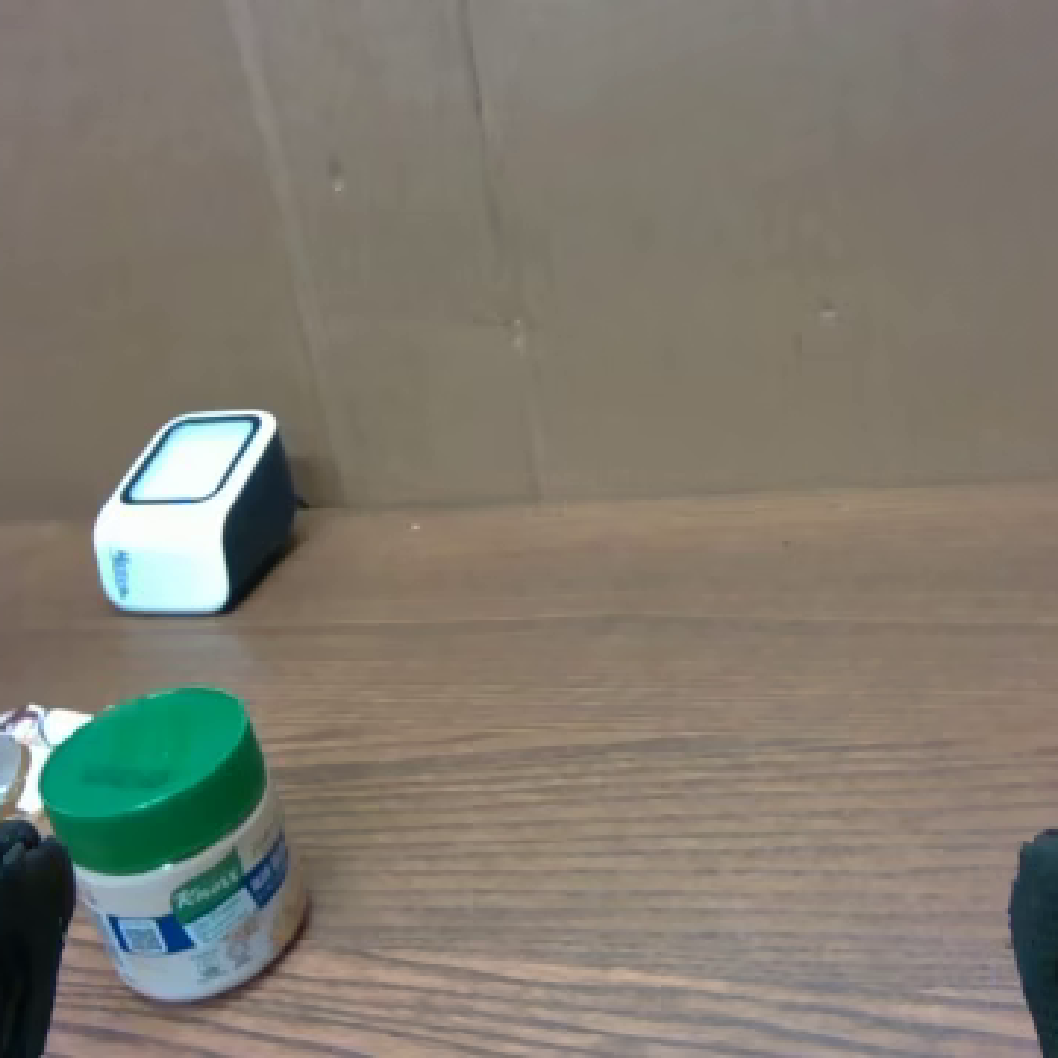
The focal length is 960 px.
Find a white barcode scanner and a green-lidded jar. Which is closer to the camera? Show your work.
White barcode scanner: pixel (192, 533), depth ≈ 55.5 cm
Green-lidded jar: pixel (151, 783), depth ≈ 29.0 cm
Depths: 29.0 < 55.5
Closer: green-lidded jar
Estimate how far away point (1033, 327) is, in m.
0.552
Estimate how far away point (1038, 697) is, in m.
0.402
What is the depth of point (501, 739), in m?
0.425
